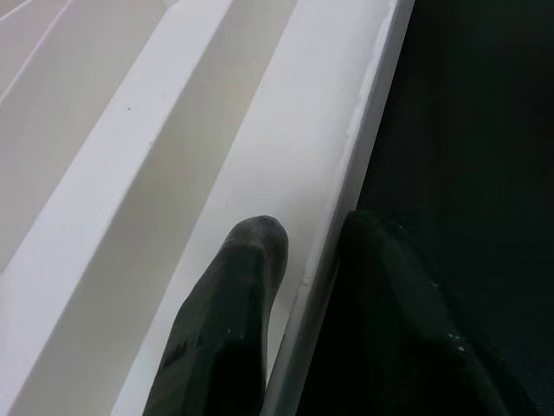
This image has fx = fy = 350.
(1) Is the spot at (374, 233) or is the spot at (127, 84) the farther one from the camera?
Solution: The spot at (127, 84).
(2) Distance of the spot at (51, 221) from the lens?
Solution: Approximately 0.181 meters.
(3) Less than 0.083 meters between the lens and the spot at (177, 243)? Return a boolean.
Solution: False
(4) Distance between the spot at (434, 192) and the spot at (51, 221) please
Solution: Approximately 0.181 meters.
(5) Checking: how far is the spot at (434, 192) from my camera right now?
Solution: Approximately 0.121 meters.
